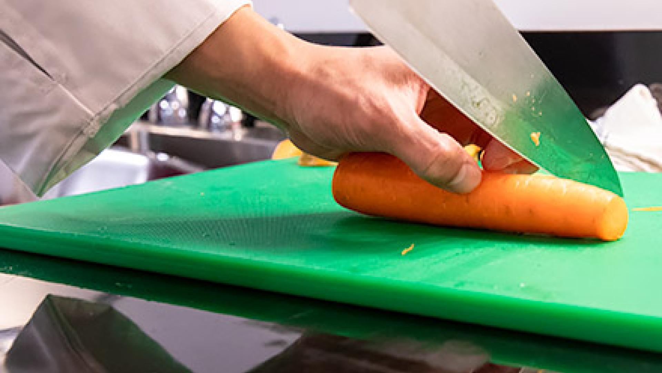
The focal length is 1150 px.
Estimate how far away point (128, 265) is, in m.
0.59
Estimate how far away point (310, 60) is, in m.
0.60
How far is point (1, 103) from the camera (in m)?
0.62
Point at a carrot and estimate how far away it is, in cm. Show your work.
Pixel: (480, 204)
Edge pixels: (333, 182), (627, 218)
Apparent size = √((627 - 333)² + (218 - 182)²) = 296 px
Actual size ≈ 16.0 cm
Distance = focal length · actual size / apparent size = 1150 · 16.0 / 296 = 62.2 cm
